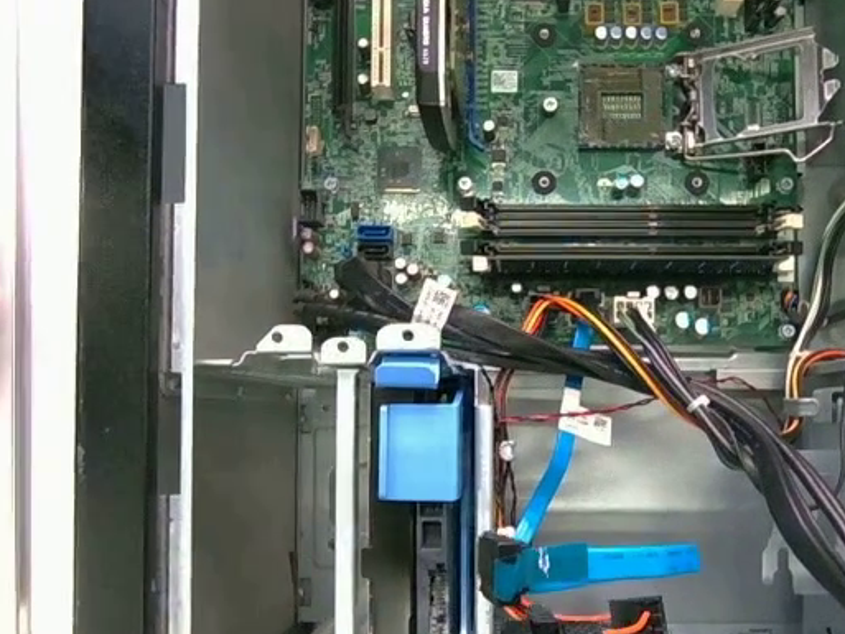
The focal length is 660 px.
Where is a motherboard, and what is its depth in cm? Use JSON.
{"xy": [493, 139], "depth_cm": 31.9}
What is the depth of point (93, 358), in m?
0.16
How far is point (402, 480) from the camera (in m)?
0.18
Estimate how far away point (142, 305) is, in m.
0.16
